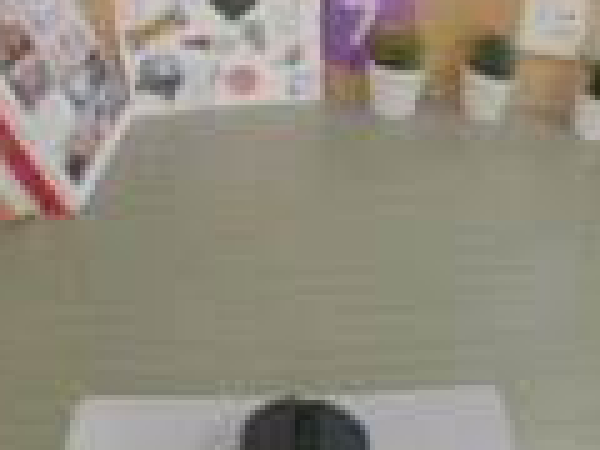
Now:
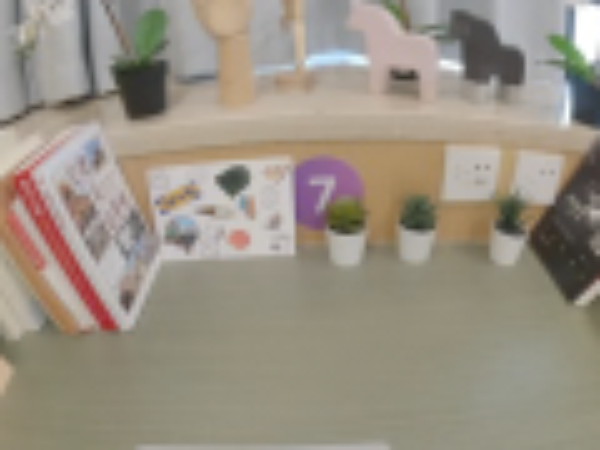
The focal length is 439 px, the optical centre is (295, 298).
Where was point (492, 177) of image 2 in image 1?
[577, 31]
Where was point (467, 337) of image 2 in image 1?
[573, 225]
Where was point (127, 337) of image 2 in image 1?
[79, 221]
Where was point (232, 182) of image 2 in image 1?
[233, 2]
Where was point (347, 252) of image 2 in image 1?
[396, 97]
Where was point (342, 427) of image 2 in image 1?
[421, 359]
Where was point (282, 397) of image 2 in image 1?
[318, 306]
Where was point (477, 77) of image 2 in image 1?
out of view
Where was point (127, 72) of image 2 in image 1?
out of view
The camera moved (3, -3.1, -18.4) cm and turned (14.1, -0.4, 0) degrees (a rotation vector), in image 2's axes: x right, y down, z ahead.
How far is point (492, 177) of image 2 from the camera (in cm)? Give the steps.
Same point in image 1: (577, 31)
Lens distortion: too large to triangulate
Estimated depth ~ 58.6 cm
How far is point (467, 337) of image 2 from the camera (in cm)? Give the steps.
Same point in image 1: (573, 225)
Lens distortion: too large to triangulate
Estimated depth ~ 50.2 cm
